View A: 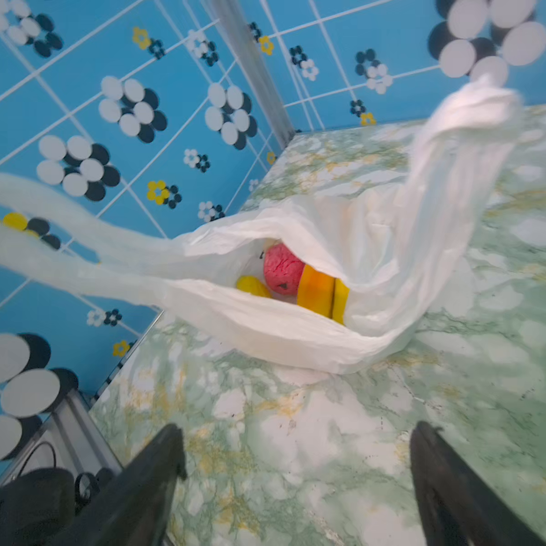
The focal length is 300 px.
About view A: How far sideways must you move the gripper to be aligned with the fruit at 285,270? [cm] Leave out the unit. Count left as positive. 0.7
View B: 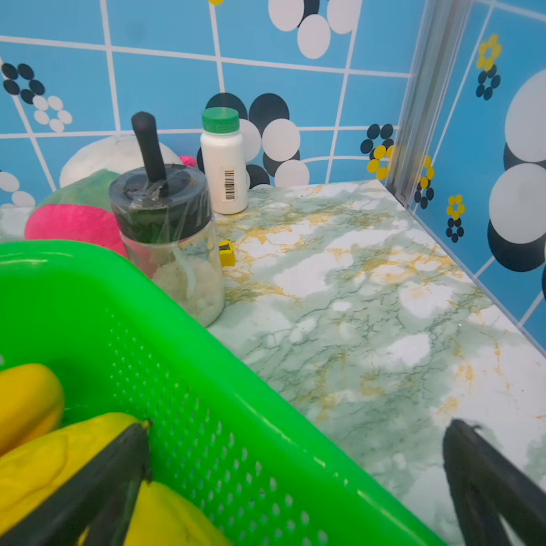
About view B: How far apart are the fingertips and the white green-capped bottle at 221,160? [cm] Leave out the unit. 29.5
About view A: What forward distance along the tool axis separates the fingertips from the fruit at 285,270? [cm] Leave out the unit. 31.7
